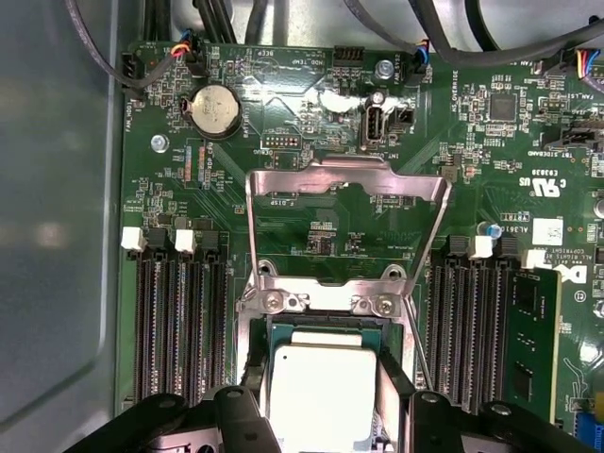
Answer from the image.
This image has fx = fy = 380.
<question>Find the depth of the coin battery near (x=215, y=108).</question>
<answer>15.3 centimetres</answer>
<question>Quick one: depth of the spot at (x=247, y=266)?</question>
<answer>16.0 centimetres</answer>
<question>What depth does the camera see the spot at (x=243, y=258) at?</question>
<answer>16.0 centimetres</answer>
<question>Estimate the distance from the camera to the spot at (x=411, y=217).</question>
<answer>16.0 centimetres</answer>
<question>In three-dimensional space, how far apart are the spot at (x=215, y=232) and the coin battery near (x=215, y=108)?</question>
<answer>5.3 centimetres</answer>
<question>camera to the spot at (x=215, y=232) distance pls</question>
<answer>14.2 centimetres</answer>
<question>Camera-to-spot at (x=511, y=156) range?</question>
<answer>16.0 centimetres</answer>
